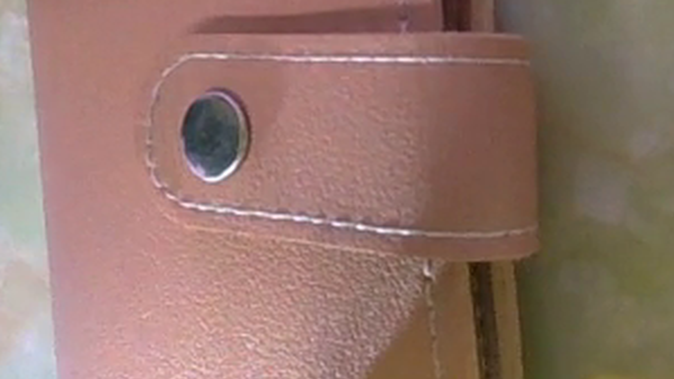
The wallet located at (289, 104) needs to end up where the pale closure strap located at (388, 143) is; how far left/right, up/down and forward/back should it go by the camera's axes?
1.0 centimeters to the right; 0.3 centimeters down; 0.6 centimeters back
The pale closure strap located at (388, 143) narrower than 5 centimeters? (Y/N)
Y
